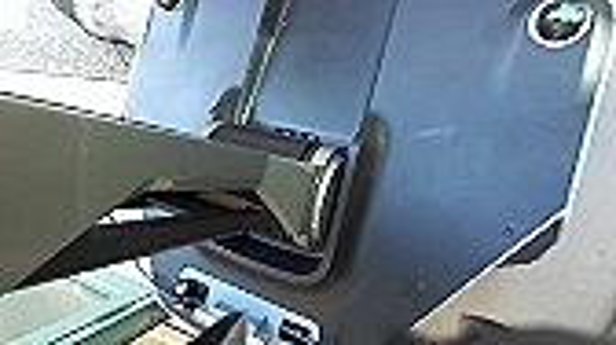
Q: Depth to the point at (23,122), please. [inches] Answer in JSON.
A: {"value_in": 5}
Q: Of the point at (38,119) and the point at (478,166), which sits deeper in the scene? Answer in JSON.
A: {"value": "point at (478,166)"}
Q: Could you work out the distance between the point at (298,306) and the point at (463,60) in inches? Answer in JSON.
A: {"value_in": 15}
Q: Find the distance between the point at (419,328) and the camera. [inches] Answer in JSON.
A: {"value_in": 15}
Q: Pick the farther one: the point at (218,310) or the point at (463,60). Answer in JSON.
A: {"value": "point at (218,310)"}
Q: Estimate the distance between the camera and the point at (298,306). [inches] Answer in JSON.
A: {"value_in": 17}
